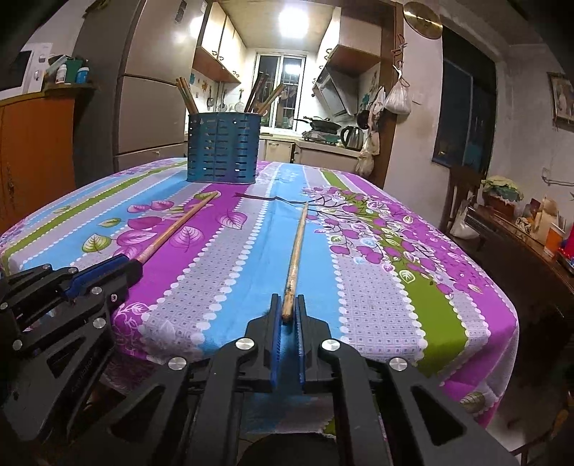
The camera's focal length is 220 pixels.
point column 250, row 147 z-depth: 39.0 centimeters
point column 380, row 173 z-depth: 137.0 centimeters
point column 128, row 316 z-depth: 10.4 centimeters
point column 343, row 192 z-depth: 41.6 centimeters
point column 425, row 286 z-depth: 16.9 centimeters
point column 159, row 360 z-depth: 10.8 centimeters
